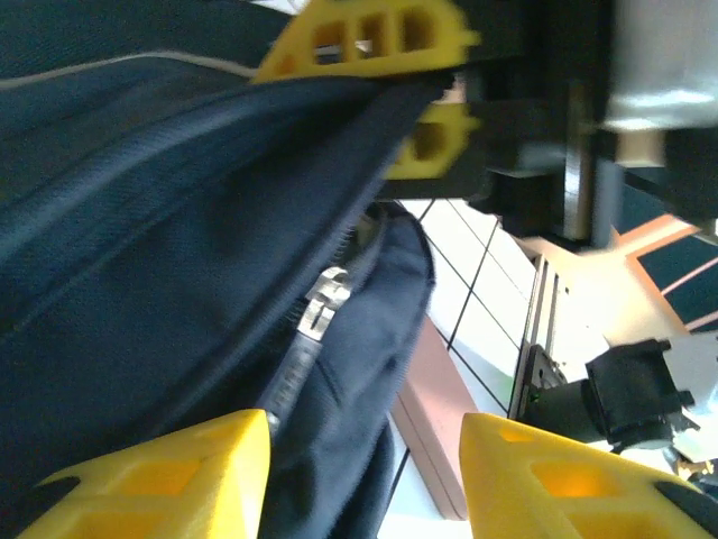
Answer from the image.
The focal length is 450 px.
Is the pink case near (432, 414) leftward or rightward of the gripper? right
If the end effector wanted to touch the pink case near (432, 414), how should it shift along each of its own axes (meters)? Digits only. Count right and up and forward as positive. (0.055, -0.175, 0.185)
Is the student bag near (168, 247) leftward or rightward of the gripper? left
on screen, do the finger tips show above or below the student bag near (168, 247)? below
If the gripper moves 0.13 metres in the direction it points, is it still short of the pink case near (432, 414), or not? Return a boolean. true
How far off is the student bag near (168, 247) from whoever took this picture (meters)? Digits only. 0.089
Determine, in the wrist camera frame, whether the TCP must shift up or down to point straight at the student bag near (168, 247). up
